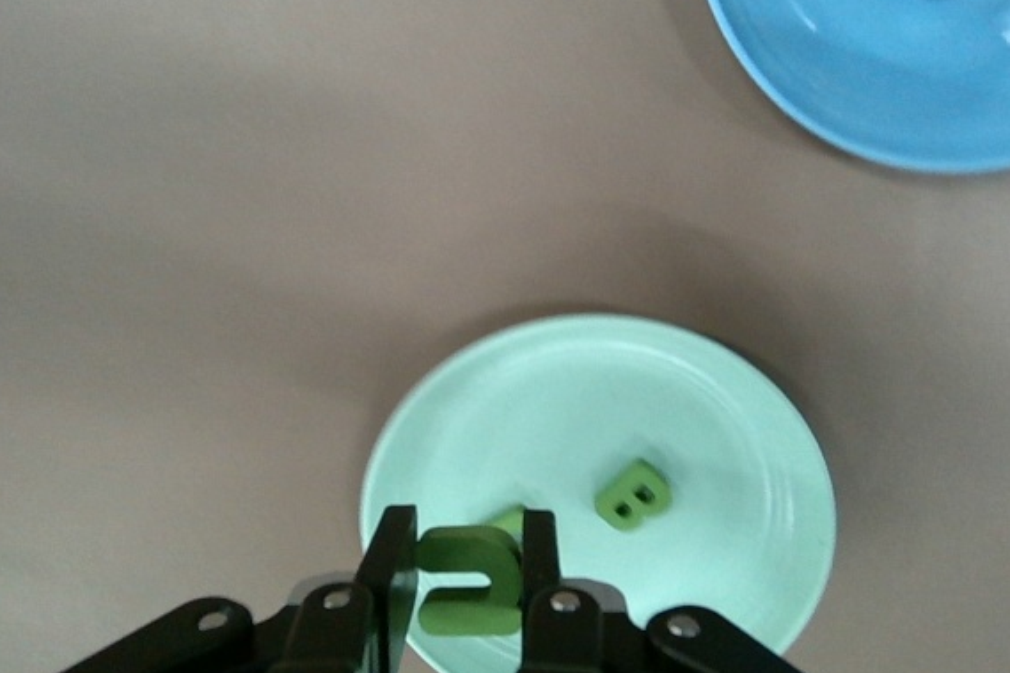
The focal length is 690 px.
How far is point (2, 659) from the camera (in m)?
0.363
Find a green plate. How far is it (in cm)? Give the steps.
Location: (551, 405)
Edges: (406, 401), (835, 527)
Size in pixels = √((835 - 406)² + (527 - 401)²) = 447 px
Actual size ≈ 18.6 cm
Depth = focal length × actual size / size in pixels = 690 × 18.6 / 447 = 28.7 cm
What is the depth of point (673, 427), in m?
0.295
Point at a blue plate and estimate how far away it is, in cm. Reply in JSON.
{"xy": [950, 79], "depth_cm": 25.2}
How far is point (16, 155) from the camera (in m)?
0.289
